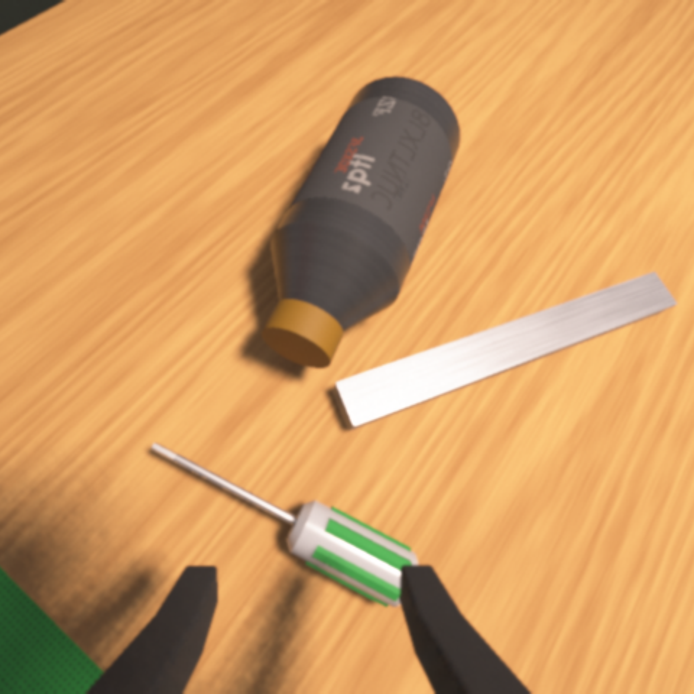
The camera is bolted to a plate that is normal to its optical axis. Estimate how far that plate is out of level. 24 deg
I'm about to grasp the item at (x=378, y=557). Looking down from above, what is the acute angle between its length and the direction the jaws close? 26 deg
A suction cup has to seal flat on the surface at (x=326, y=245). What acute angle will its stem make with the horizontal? 56 deg
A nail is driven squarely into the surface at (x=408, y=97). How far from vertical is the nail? 3 deg
